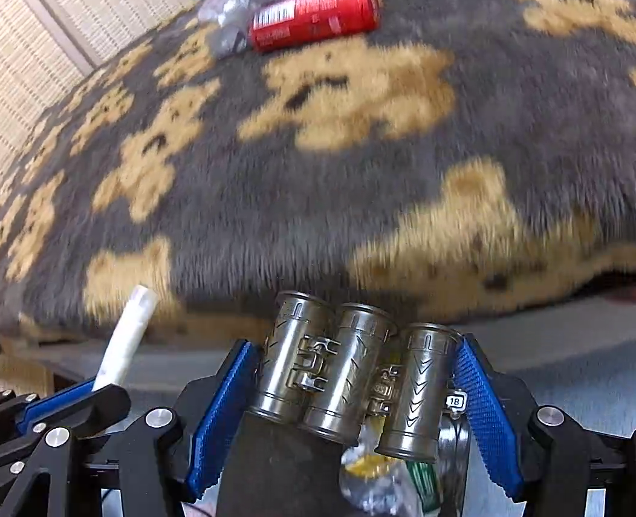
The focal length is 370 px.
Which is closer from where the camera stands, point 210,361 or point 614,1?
point 614,1

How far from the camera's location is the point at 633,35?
125 millimetres

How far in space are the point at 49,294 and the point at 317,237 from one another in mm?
208

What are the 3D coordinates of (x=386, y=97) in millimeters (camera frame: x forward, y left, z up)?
(165, -32, 78)

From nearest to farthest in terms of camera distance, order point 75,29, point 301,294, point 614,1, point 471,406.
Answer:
point 471,406
point 301,294
point 614,1
point 75,29

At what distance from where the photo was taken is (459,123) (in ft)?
0.459

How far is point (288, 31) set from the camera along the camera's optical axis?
22.2 centimetres

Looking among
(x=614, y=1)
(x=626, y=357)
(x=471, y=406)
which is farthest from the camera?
(x=626, y=357)

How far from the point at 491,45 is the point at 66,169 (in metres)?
0.388

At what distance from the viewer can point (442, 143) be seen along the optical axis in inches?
5.44

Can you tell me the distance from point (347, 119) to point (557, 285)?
0.131m

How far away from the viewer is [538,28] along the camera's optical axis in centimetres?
15.3

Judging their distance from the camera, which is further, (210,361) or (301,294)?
(210,361)

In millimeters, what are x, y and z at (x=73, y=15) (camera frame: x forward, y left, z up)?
(606, 607, 572)

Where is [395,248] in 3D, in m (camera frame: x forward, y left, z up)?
(0.134, -0.028, 0.004)

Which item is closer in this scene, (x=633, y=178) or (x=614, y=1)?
(x=633, y=178)

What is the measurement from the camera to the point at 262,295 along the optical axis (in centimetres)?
15.9

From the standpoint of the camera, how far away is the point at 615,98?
0.113m

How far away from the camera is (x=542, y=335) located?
1.184 feet

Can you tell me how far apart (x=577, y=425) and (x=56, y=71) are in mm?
1014

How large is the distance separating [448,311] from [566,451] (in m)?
0.121

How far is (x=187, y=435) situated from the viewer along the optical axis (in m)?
0.075

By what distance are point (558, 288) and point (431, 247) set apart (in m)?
0.086
